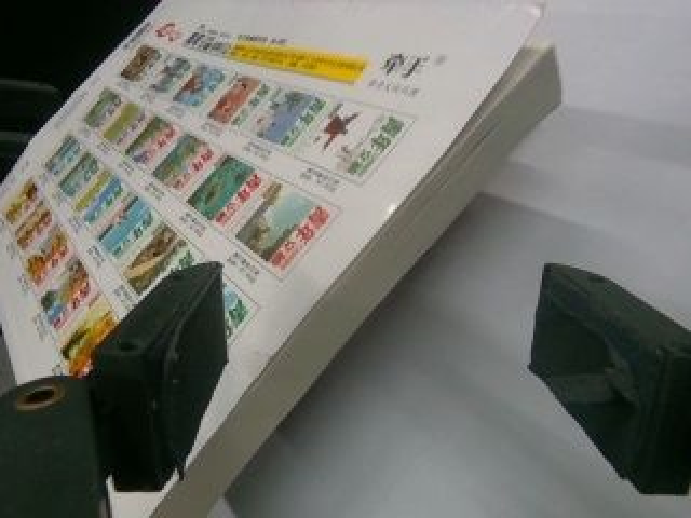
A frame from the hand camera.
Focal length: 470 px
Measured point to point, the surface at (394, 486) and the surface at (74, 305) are 14.7 cm apart.
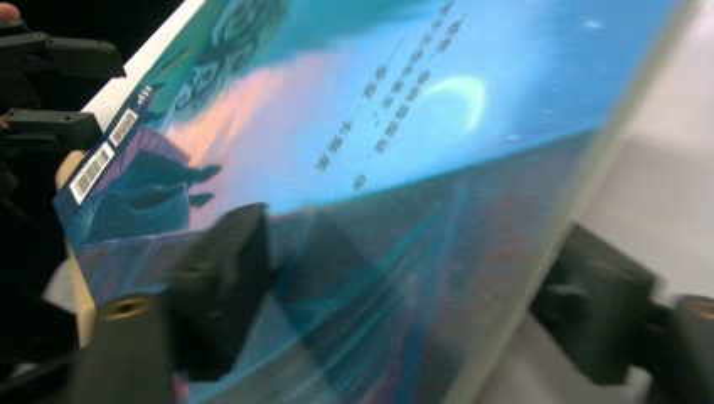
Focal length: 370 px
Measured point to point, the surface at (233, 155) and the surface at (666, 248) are 14.1 cm apart.
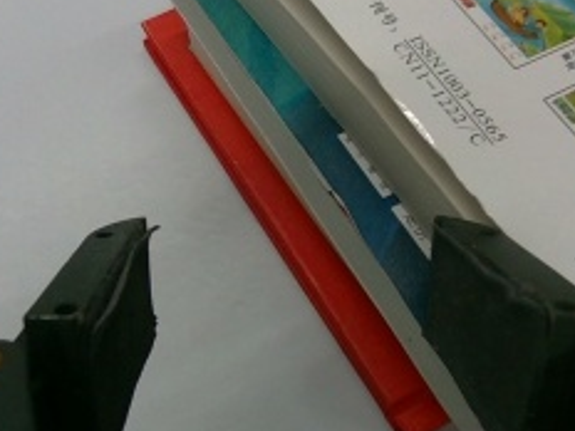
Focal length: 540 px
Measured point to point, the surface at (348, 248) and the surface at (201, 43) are 8.8 cm apart.
